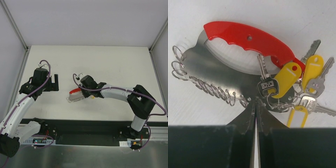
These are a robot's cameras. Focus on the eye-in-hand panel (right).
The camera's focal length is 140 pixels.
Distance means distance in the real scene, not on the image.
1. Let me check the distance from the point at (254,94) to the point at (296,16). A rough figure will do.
106 millimetres
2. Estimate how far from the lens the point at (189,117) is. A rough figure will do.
201 millimetres
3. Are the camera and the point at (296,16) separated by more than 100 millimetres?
Yes
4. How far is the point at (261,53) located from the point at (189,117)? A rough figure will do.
138 millimetres
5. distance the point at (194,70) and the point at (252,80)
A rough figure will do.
80 millimetres
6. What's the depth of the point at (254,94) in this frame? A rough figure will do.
169 millimetres
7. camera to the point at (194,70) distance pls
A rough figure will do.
183 millimetres
